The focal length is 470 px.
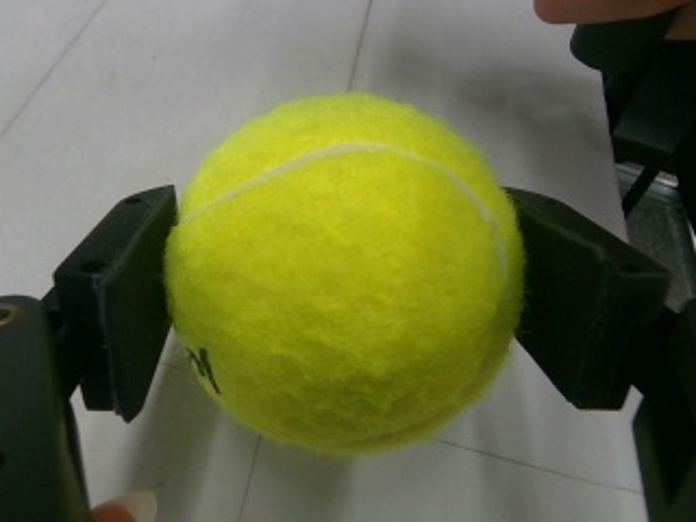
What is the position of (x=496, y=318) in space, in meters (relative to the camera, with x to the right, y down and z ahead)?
(0.019, 0.007, 0.063)

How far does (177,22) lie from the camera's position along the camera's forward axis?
0.535 feet

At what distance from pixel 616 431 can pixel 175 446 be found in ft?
0.375

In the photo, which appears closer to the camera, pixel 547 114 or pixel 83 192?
pixel 83 192

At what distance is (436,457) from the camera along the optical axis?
0.115 meters

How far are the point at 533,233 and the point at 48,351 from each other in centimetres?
7.7

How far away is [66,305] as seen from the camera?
0.214 feet

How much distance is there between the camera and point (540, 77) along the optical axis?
0.204 meters

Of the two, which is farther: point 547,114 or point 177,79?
point 547,114

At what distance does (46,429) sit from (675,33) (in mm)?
194

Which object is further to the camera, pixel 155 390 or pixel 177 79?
pixel 177 79

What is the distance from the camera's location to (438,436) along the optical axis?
0.384ft

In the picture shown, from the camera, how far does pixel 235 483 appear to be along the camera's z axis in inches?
3.87

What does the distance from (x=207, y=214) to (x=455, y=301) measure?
0.108 feet

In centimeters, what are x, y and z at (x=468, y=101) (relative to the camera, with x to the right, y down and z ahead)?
(4.6, -6.1, 18.5)

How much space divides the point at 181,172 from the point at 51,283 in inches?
1.86

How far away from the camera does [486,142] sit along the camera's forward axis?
0.579 ft

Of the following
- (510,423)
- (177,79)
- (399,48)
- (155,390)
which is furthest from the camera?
(399,48)

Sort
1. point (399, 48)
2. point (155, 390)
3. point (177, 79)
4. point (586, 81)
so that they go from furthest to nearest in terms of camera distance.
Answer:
point (586, 81)
point (399, 48)
point (177, 79)
point (155, 390)

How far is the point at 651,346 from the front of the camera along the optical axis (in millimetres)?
72

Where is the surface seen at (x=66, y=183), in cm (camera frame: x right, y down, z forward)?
(-7.7, -2.1, 12.2)

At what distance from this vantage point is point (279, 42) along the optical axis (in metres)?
0.172
